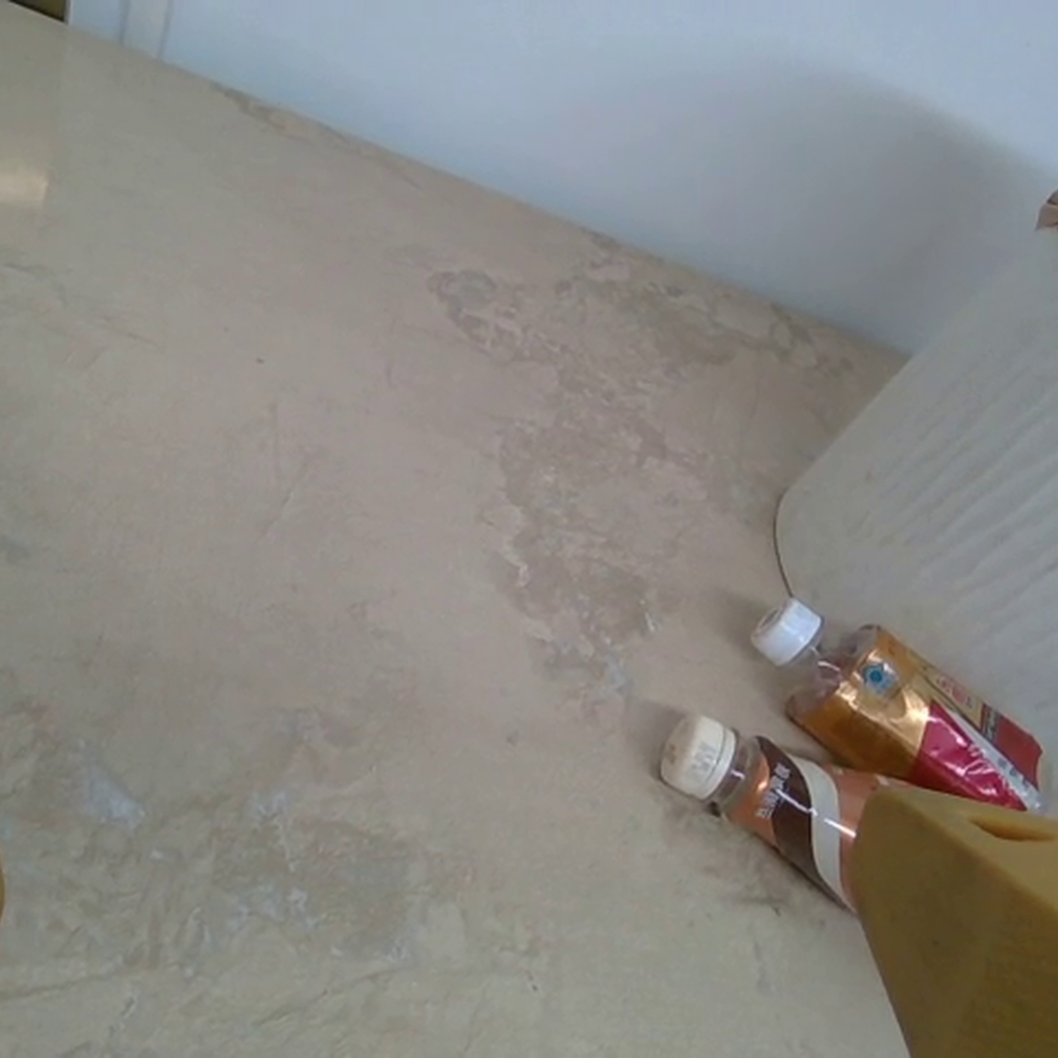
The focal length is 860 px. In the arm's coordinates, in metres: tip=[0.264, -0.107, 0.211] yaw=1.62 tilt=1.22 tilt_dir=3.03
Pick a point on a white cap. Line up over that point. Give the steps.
White cap: at (787, 629)
Where the gripper would land: below the image
Gap right in the image ≈ 0.256 m
Gap up in the image ≈ 0.196 m
Image right, in the arm's axes = (cos(yaw), sin(yaw)) = (cos(1.62), sin(1.62)) = (-0.049, 0.999)
Image up, in the arm's axes = (-sin(yaw), cos(yaw)) = (-0.999, -0.049)
Move = gap right · image right + gap up · image up = 0.256 · (-0.049, 0.999) + 0.196 · (-0.999, -0.049) = (-0.208, 0.246) m
Goal = tip + move = (0.264, -0.107) + (-0.208, 0.246) = (0.056, 0.139) m
Distance to move = √((-0.208)² + 0.246²) = 0.322 m
Lined up to begin with (within 0.02 m)? 0.322 ≥ 0.02, so no
